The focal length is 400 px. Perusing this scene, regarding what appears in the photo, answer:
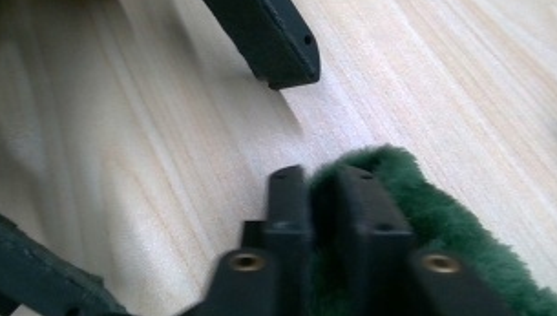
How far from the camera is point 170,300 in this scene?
0.103m

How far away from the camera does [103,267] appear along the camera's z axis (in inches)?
4.18

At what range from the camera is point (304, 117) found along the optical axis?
5.18 inches

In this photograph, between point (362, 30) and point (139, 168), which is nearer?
point (139, 168)

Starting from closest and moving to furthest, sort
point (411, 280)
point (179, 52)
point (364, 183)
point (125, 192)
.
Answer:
point (411, 280) < point (364, 183) < point (125, 192) < point (179, 52)

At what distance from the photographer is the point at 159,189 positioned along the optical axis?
11.7 centimetres

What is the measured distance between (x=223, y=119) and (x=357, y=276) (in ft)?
0.255

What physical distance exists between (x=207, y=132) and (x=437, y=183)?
2.91 inches

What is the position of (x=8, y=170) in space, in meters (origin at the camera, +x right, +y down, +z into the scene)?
(-0.080, 0.004, 0.117)

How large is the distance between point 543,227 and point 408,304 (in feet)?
0.273

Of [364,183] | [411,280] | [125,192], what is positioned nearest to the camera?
[411,280]

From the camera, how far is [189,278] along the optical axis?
0.106 m

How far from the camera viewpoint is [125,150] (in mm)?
122

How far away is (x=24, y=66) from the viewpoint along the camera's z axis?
0.439 ft

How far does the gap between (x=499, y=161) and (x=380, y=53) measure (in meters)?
0.055

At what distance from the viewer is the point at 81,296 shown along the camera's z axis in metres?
0.079

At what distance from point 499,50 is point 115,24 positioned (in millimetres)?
143

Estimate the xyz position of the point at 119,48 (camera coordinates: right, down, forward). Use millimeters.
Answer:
(-56, -38, 140)

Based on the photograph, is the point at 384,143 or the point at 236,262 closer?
the point at 236,262

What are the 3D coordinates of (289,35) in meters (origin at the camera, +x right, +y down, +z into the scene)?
(0.003, -0.034, 0.113)

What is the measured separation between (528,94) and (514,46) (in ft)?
0.073

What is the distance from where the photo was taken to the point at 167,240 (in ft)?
0.363
